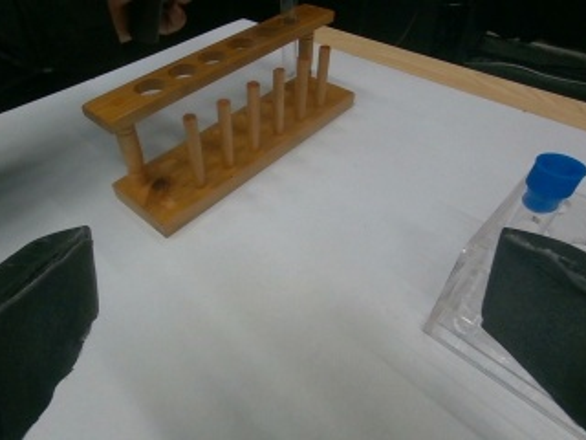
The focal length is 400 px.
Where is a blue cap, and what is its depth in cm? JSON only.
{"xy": [557, 173], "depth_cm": 14.3}
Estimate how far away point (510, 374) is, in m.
0.206
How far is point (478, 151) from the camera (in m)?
0.340
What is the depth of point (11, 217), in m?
0.314
